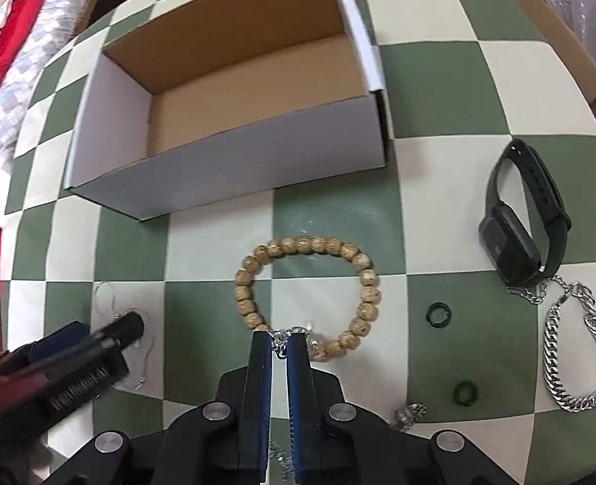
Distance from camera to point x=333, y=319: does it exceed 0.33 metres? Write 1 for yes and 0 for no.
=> 0
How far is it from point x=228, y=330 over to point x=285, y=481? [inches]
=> I'd say 3.8 inches.
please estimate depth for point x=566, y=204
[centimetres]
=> 15.4 centimetres.
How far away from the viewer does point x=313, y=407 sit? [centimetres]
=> Point x=313, y=407 sits about 7.6 centimetres away.
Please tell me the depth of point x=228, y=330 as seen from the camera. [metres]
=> About 0.195 metres from the camera.
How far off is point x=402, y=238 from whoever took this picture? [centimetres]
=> 17.9 centimetres or so.
